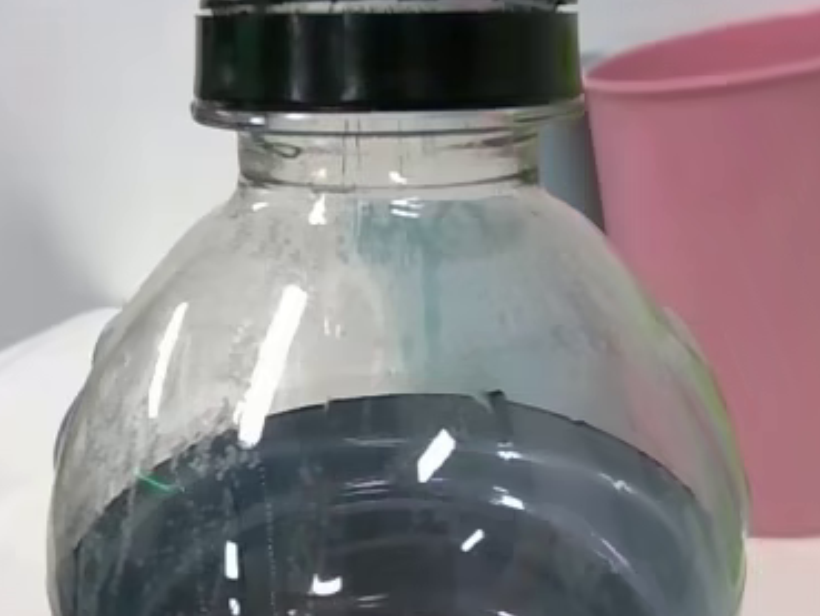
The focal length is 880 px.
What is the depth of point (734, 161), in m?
0.36
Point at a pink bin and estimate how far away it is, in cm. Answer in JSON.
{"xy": [774, 285], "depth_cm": 37.8}
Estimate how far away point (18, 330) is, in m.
1.35
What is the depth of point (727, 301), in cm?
39.0
